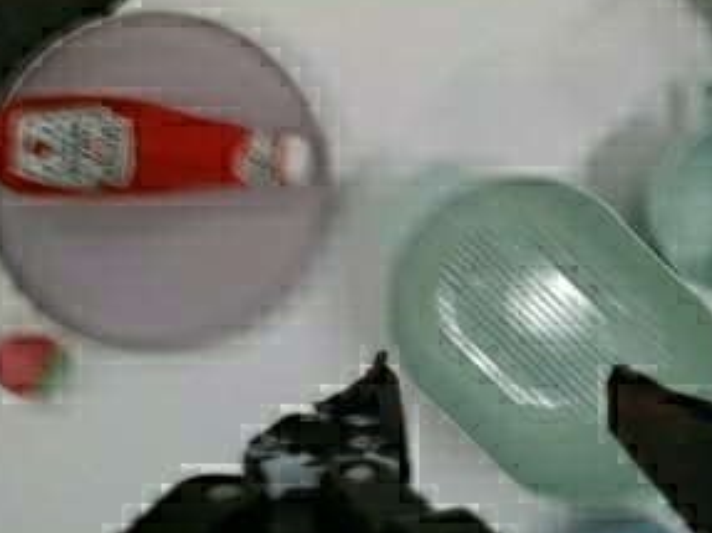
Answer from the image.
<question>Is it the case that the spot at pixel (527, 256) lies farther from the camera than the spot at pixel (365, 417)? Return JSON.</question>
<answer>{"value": true}</answer>
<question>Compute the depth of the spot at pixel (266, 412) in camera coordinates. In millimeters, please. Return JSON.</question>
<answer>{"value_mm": 566}</answer>
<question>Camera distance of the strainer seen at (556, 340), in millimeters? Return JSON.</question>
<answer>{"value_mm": 533}</answer>
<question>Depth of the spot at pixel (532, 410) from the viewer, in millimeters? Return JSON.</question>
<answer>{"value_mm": 532}</answer>
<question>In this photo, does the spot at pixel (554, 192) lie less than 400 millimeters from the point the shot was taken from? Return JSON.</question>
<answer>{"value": false}</answer>
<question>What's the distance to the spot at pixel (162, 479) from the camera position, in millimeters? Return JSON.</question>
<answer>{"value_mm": 566}</answer>
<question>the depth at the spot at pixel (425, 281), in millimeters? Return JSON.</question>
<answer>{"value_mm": 533}</answer>
